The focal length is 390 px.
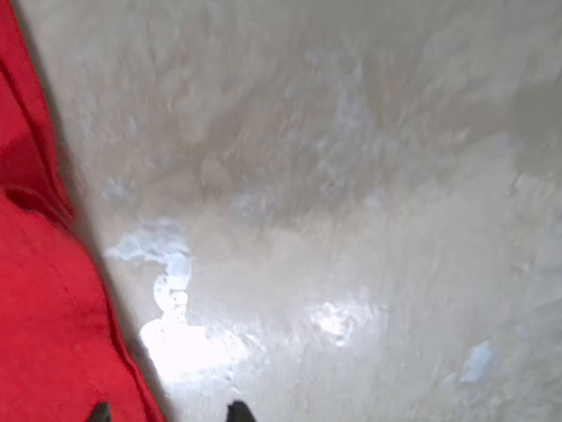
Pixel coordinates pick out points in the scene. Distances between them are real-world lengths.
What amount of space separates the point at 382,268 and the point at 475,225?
32 mm

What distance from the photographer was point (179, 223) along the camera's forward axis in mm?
137

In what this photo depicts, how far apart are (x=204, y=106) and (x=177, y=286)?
0.062 metres

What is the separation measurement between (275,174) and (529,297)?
9.7 cm

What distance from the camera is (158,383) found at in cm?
14.9

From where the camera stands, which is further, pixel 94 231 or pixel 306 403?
pixel 306 403

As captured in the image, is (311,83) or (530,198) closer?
(311,83)

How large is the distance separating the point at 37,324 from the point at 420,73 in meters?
0.161

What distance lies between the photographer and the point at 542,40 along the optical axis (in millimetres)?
146

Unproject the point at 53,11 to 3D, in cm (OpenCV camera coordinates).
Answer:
(-7.5, -6.3, 11.5)

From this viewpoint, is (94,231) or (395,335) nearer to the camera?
(94,231)

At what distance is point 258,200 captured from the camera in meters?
0.141

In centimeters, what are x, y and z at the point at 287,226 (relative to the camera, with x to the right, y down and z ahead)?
(0.1, 0.5, 14.4)

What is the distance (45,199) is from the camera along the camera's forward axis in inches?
4.92

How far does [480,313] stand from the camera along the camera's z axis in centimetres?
16.3

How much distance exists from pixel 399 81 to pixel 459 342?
91mm

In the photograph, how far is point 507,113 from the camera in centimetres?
14.9

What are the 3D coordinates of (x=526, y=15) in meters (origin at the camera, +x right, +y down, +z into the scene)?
(0.070, -0.055, 0.144)

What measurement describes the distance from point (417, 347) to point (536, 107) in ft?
0.274

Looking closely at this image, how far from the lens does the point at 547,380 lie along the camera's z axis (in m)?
0.173

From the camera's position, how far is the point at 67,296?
13.5 cm
